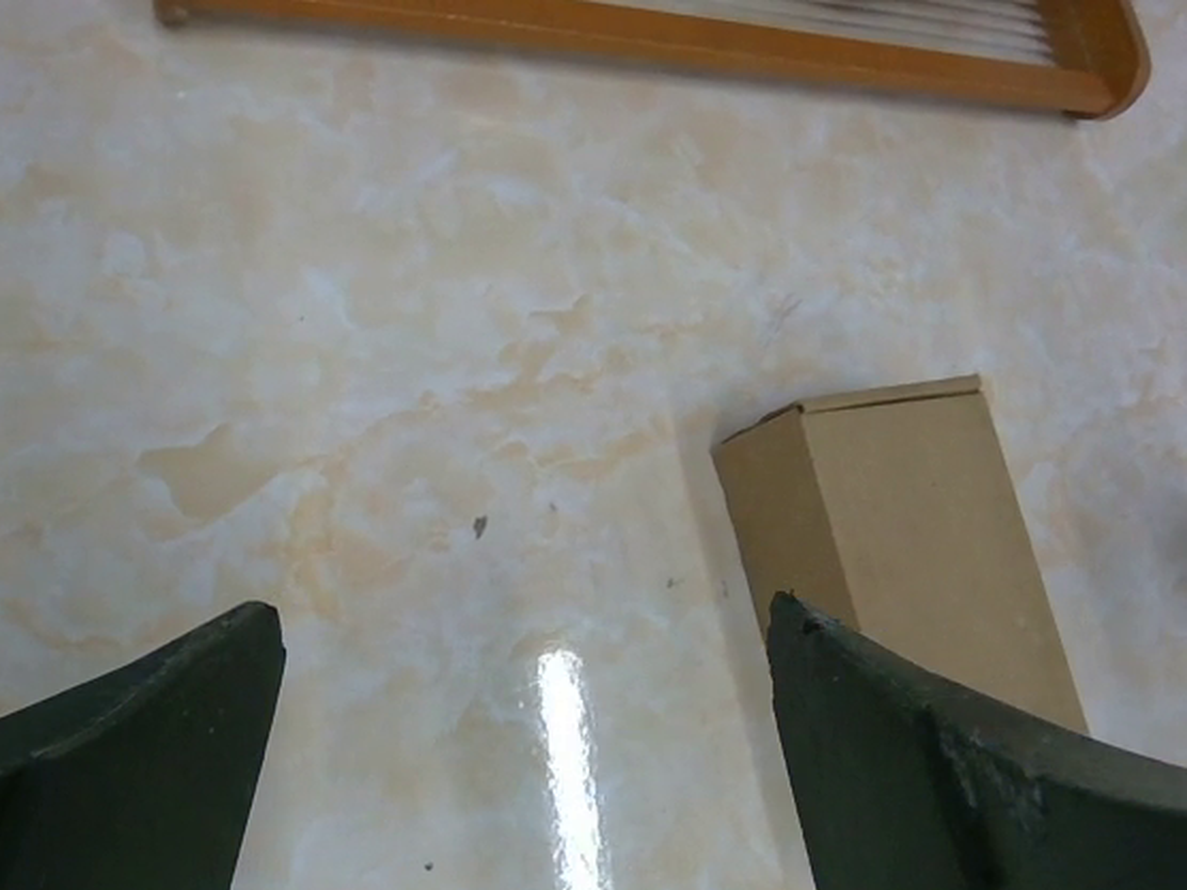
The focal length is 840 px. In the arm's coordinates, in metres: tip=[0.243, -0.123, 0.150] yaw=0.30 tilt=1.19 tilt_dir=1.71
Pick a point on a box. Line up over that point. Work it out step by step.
Box: pixel (872, 500)
Where the gripper would land: (378, 683)
Gap right in the image ≈ 0.161 m
Gap up in the image ≈ 0.063 m
Image right, in the arm's axes = (cos(yaw), sin(yaw)) = (cos(0.30), sin(0.30)) = (0.955, 0.296)
Image up, in the arm's axes = (-sin(yaw), cos(yaw)) = (-0.296, 0.955)
Move = gap right × image right + gap up × image up = 0.161 × (0.955, 0.296) + 0.063 × (-0.296, 0.955) = (0.135, 0.108) m
Goal = tip + move = (0.243, -0.123) + (0.135, 0.108) = (0.378, -0.015) m
Length of the move = √(0.135² + 0.108²) = 0.173 m
Already lined up (within 0.02 m)? 0.173 ≥ 0.02, so no
